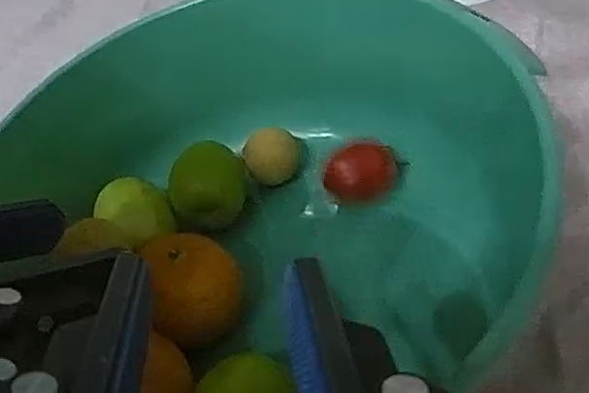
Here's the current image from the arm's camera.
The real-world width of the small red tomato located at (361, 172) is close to 0.030 m.
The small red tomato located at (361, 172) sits 0.232 m from the camera.
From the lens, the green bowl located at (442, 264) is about 0.209 m away.
